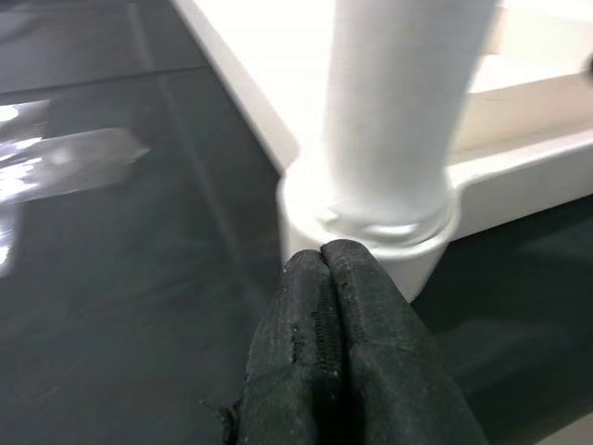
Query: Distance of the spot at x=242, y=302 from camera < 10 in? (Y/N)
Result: Y
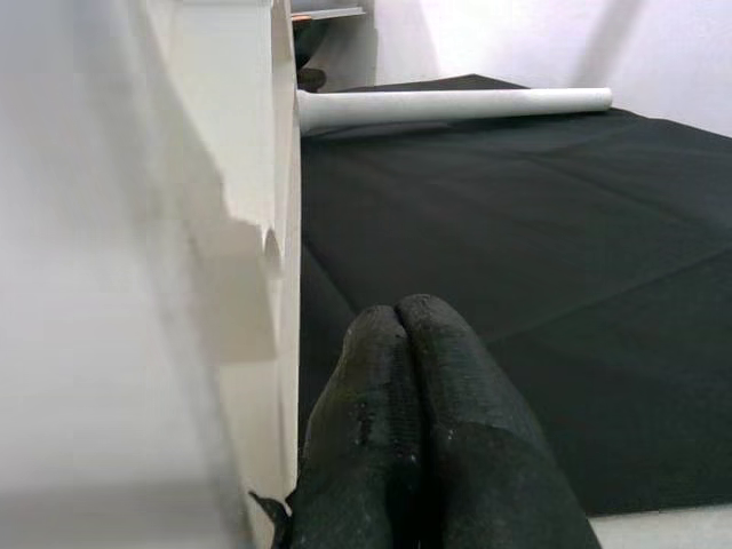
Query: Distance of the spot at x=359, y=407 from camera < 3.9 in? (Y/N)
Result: Y
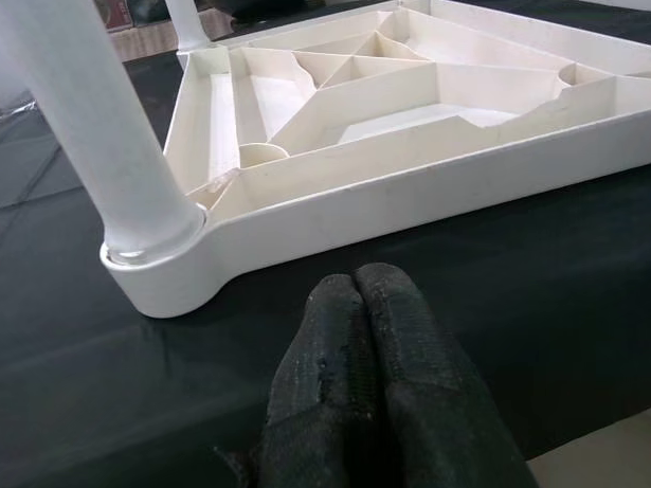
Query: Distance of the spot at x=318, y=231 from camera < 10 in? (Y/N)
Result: Y
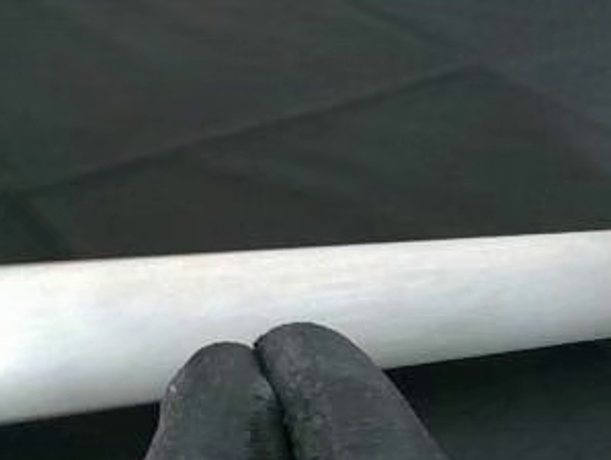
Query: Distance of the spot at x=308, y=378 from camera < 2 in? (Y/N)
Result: N
